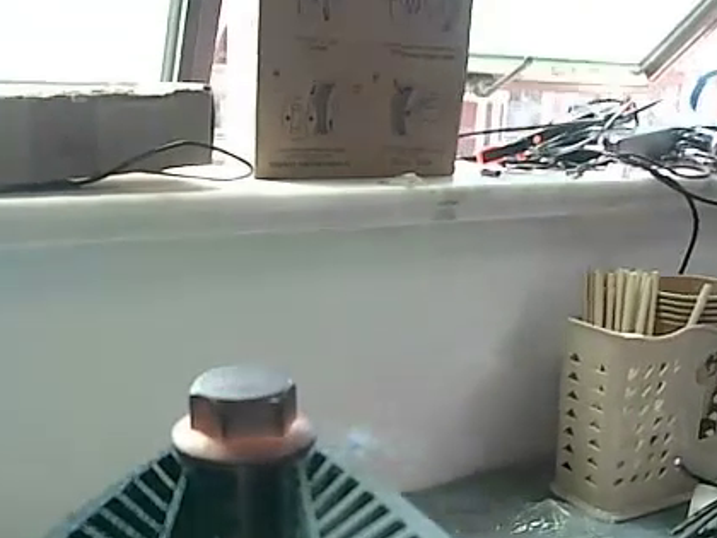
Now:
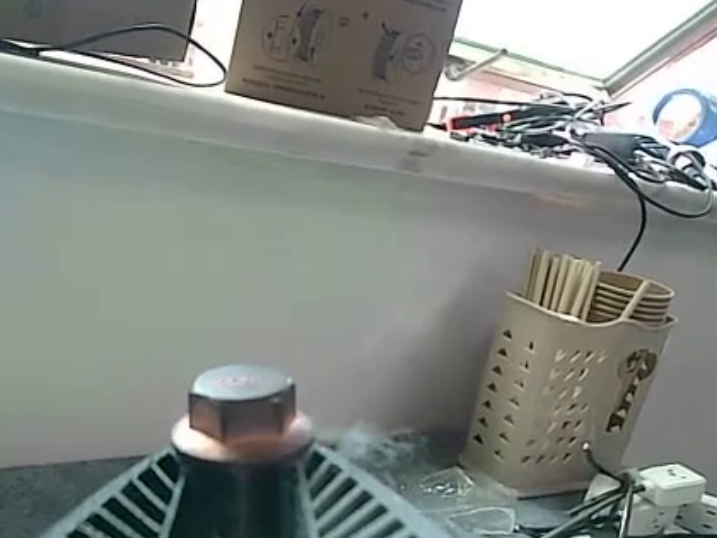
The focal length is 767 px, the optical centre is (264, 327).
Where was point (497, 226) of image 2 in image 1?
[546, 251]
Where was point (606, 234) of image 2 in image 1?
[662, 237]
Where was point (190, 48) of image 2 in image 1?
[214, 153]
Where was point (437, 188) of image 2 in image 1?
[477, 228]
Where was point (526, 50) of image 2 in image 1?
[553, 53]
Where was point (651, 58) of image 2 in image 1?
[685, 32]
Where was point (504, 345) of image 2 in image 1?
[574, 370]
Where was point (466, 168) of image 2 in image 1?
[501, 204]
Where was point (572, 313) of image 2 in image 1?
[637, 329]
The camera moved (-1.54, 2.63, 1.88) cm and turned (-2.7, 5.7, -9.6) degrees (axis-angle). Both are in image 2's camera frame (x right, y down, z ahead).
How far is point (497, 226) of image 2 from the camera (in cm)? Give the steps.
In image 1: (546, 251)
Lens distortion: small
With the camera's turn undone = (546, 251) rotated by (2.7, -5.7, 9.6) degrees = (475, 258)
Disparity in y = 258 - 226 = 32 px
Pixels from centre = 258 - 327 = -69 px
Depth = (focal length * move down - pixels from centre * move ahead) / disparity = (767 * 2.63 - (-69) * 1.88) / 32 = (2017.21 - (-129.72)) / 32 = 2146.93 / 32 = 67.1 cm
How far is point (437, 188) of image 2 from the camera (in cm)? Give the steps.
In image 1: (477, 228)
Lens distortion: small
With the camera's turn undone = (477, 228) rotated by (2.7, -5.7, 9.6) degrees = (414, 224)
Disparity in y = 224 - 188 = 36 px
Pixels from centre = 224 - 327 = -103 px
Depth = (focal length * move down - pixels from centre * move ahead) / disparity = (767 * 2.63 - (-103) * 1.88) / 36 = (2017.21 - (-193.64)) / 36 = 2210.85 / 36 = 61.4 cm
